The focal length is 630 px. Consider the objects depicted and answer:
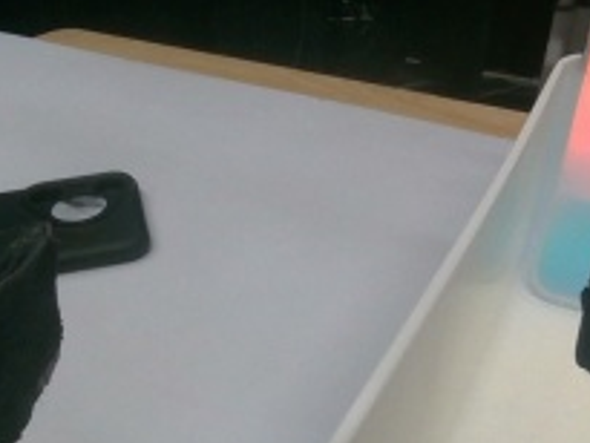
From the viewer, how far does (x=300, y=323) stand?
10.66 inches

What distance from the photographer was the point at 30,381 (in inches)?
3.26

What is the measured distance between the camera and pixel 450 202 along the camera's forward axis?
0.356m

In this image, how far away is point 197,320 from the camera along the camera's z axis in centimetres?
27.2

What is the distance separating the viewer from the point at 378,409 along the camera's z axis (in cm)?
12.1

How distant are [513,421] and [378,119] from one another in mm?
268

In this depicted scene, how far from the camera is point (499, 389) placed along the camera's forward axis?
240 mm

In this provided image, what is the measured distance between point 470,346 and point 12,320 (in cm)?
16.3

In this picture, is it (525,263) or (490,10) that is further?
(490,10)

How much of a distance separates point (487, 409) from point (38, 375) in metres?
0.187

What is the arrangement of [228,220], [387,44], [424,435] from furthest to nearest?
[387,44] → [228,220] → [424,435]

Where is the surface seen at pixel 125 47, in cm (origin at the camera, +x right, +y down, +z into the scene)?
(-17.9, -18.3, 64.6)

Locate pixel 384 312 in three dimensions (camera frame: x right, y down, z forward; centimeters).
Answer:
(3.9, 4.0, 27.8)

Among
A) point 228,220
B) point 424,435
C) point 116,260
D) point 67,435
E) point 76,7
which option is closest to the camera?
point 424,435

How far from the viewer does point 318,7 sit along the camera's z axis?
1.572m

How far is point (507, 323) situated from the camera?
27.0 cm

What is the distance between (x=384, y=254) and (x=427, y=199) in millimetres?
61

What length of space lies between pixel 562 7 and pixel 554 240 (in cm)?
148.4

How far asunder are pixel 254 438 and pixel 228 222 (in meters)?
0.140

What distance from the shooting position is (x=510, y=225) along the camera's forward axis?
0.227m

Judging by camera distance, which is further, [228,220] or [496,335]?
[228,220]

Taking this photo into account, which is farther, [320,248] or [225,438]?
[320,248]

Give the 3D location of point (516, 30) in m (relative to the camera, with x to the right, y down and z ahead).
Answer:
(0.698, -0.607, 2.027)
